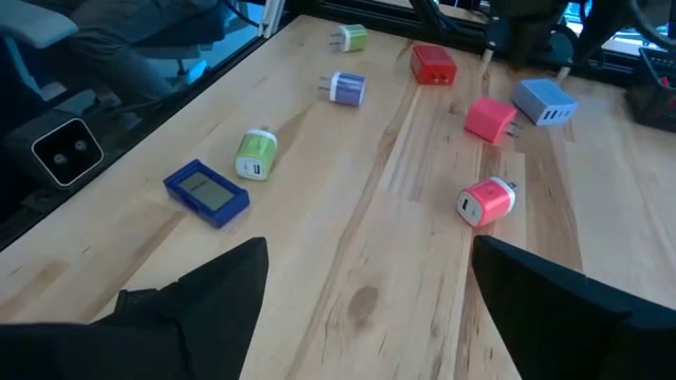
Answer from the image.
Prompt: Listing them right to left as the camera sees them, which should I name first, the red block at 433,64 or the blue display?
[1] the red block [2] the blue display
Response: 1

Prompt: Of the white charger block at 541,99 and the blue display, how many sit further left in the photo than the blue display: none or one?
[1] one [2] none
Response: 2

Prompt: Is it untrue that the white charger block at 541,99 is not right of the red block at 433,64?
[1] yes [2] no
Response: 1

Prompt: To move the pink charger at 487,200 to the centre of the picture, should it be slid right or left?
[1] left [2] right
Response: 1

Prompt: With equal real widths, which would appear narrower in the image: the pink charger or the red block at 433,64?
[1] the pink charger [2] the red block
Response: 2

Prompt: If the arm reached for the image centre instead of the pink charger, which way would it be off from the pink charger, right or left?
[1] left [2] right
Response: 1

